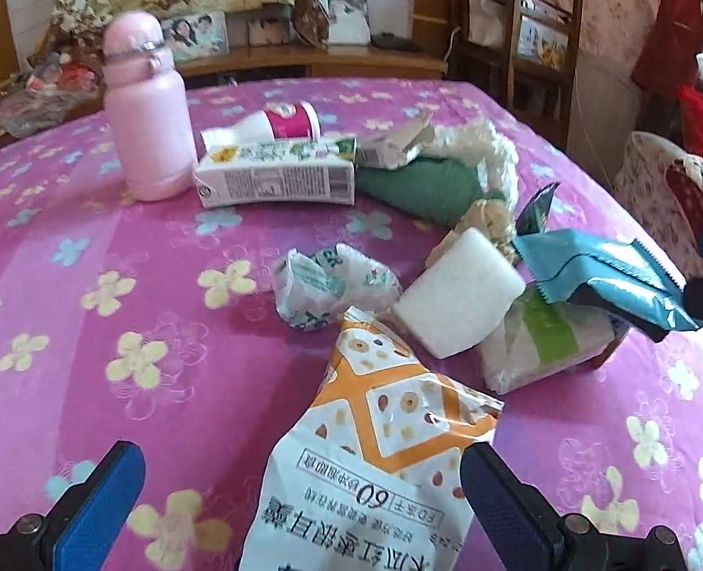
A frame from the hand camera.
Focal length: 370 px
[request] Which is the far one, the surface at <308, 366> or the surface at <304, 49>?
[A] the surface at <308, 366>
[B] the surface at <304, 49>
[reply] [B]
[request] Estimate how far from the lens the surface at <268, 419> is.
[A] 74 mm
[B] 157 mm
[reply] [B]
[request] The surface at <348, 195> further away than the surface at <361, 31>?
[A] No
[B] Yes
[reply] [A]
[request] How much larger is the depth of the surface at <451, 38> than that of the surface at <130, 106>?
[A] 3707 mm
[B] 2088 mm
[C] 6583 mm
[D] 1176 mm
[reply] [D]
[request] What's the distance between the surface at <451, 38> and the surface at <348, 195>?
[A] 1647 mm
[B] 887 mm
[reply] [A]
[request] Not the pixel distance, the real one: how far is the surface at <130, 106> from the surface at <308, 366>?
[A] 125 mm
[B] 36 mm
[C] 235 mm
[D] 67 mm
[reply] [C]
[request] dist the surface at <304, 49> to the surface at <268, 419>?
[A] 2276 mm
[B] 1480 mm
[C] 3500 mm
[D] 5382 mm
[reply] [B]
